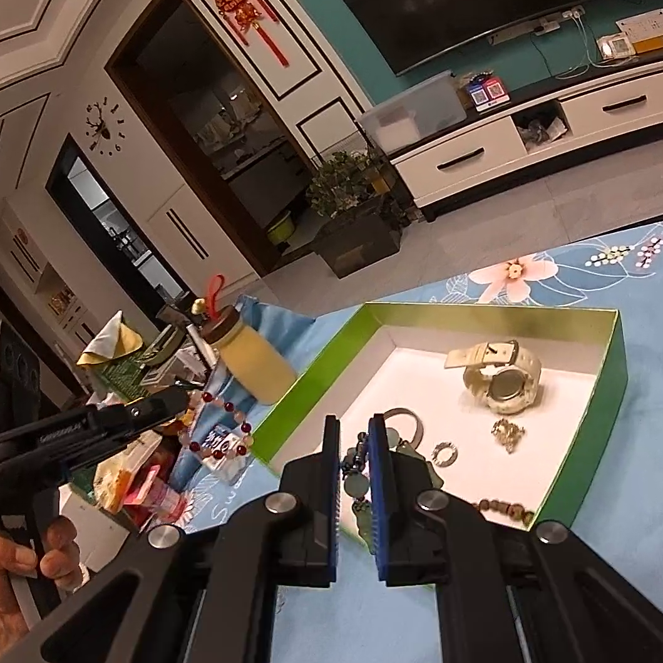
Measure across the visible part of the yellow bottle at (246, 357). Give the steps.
Real size ≈ 6.4 cm
Endpoints: (231, 372), (265, 340)
Size in the image = √((265 - 231)² + (372 - 340)²) = 47 px
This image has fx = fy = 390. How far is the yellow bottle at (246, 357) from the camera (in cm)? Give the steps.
Depth = focal length × real size / size in the image = 390 × 6.4 / 47 = 53.1 cm
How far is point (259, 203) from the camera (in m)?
3.155
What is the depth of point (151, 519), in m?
0.457
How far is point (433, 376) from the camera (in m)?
0.381
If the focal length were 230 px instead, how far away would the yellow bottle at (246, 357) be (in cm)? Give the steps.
Depth = focal length × real size / size in the image = 230 × 6.4 / 47 = 31.3 cm
